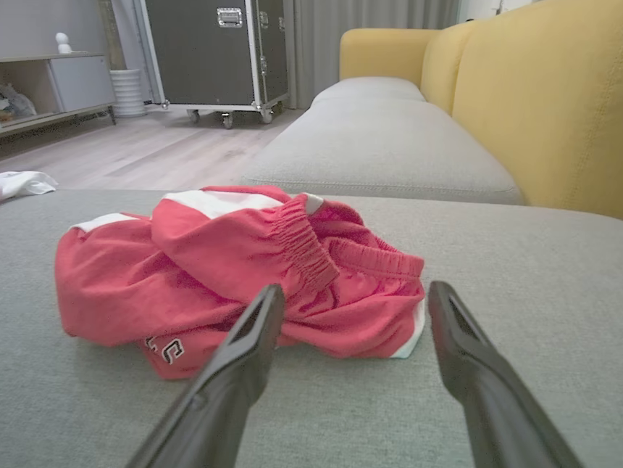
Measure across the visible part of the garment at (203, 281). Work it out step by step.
True size ~ 21.4 cm
Edges: (58, 295), (422, 261)
Size in pixels = sqrt((422 - 58)**2 + (295 - 261)**2) = 366 px
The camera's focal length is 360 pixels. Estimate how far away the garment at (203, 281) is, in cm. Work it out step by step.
Distance = focal length * true size / size in pixels = 360 * 21.4 / 366 = 21.0 cm
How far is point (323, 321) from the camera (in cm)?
20.4
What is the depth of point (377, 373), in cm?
21.2
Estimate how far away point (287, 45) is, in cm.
324.0
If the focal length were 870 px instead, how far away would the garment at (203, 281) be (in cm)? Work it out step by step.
Distance = focal length * true size / size in pixels = 870 * 21.4 / 366 = 50.9 cm
